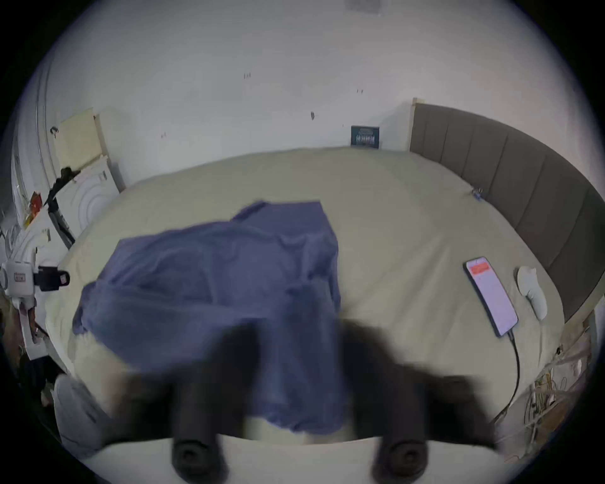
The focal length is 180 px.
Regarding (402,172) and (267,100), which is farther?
(267,100)

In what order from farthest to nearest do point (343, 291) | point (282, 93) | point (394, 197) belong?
point (282, 93) → point (394, 197) → point (343, 291)

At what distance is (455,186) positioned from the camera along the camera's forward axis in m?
0.43

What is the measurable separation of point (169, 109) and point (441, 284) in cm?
145.8

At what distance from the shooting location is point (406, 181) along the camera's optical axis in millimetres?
490

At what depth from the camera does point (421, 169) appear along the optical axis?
1.834 ft

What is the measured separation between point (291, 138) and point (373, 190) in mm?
693

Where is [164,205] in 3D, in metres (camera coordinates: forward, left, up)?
(0.516, 0.503, 0.132)

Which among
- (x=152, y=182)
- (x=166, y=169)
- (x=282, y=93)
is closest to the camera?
(x=282, y=93)

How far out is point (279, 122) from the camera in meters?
0.85

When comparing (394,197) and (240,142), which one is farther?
(240,142)

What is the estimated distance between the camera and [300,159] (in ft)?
2.32

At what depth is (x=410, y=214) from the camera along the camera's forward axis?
362mm

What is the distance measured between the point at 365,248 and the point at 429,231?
0.530 ft

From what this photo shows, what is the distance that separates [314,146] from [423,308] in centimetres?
99.2

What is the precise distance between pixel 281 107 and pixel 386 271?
972 millimetres

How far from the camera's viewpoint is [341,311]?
0.23 m

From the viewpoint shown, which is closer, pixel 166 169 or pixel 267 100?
pixel 267 100

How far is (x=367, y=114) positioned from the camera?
80.9 centimetres

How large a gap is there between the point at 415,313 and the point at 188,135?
1319 millimetres

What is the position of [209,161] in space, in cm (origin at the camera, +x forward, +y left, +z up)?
(96.9, 59.4, 51.6)

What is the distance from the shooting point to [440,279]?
0.777ft

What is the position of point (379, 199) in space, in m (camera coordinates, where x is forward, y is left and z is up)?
(0.416, -0.193, 0.107)
